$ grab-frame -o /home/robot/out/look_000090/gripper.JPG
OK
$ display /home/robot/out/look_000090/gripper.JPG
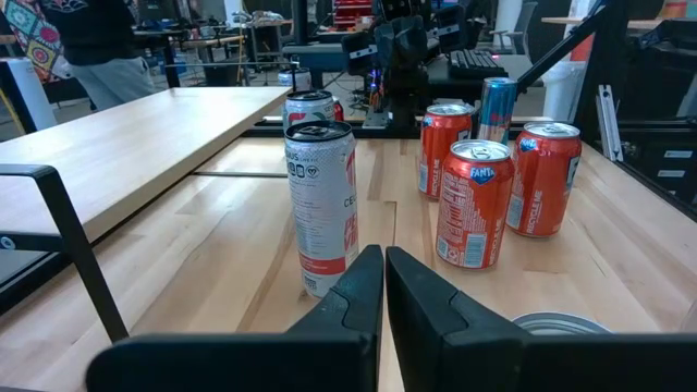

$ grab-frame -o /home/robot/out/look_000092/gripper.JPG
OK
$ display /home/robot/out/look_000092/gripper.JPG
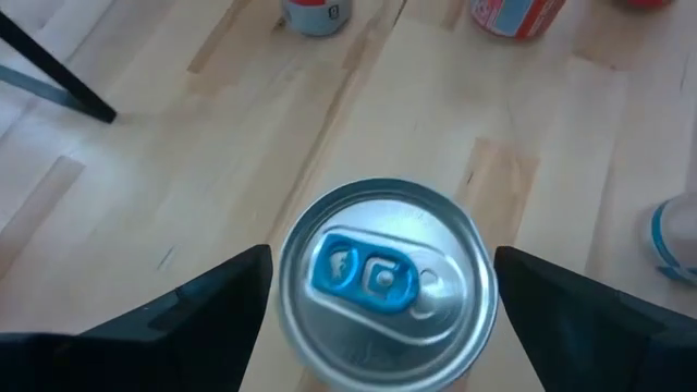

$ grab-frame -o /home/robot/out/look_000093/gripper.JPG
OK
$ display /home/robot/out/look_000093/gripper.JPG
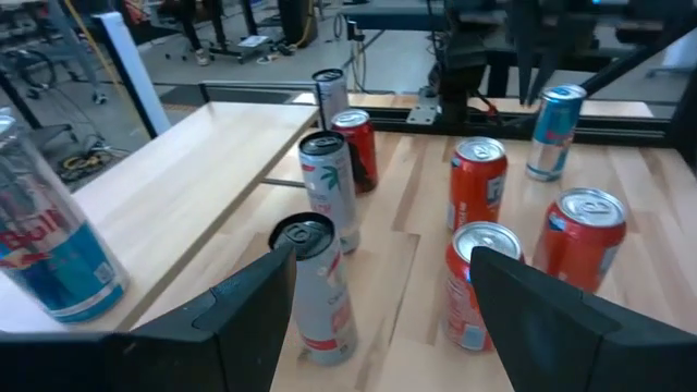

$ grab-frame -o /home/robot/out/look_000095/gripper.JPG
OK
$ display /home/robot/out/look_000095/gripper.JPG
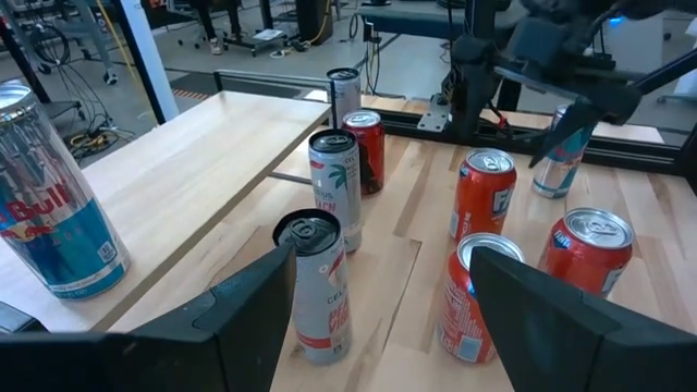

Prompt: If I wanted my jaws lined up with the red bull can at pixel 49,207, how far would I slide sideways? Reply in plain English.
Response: It's 18.8 centimeters to the left.

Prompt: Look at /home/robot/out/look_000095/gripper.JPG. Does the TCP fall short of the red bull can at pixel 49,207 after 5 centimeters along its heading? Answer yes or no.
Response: Yes

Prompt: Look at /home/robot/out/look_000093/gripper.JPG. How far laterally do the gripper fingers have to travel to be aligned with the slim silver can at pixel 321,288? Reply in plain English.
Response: Maybe 3.4 centimeters to the left.

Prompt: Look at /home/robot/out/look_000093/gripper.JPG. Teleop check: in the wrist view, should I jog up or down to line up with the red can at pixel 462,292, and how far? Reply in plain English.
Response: 12.1 centimeters down.

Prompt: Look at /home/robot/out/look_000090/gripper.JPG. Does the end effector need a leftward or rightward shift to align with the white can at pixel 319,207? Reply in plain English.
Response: Left!

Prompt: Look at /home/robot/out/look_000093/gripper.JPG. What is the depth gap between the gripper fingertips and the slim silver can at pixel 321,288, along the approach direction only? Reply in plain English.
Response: Roughly 14.3 centimeters.

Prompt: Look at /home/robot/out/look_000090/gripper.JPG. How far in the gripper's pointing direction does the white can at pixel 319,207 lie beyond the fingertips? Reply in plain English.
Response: The white can at pixel 319,207 is 16.8 centimeters ahead.

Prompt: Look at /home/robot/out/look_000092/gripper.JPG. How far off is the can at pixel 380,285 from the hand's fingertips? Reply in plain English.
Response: approx 2.5 centimeters

